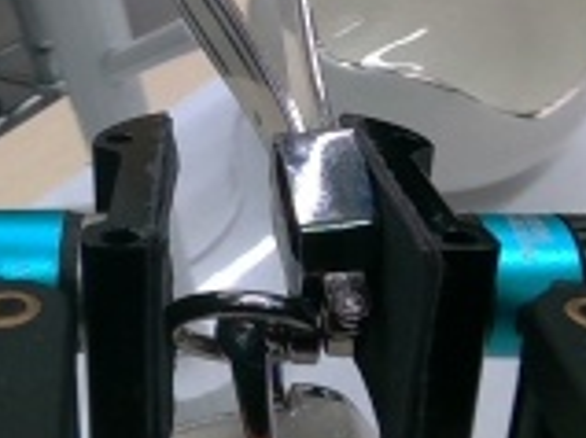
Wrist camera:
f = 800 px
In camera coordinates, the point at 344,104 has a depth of 27.3 centimeters.
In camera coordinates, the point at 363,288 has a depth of 9.3 centimeters.
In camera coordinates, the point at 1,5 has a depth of 176.8 centimeters.
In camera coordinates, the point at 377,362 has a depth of 9.2 centimeters.
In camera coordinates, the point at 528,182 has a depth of 33.2 centimeters.
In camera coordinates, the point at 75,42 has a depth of 18.6 centimeters.
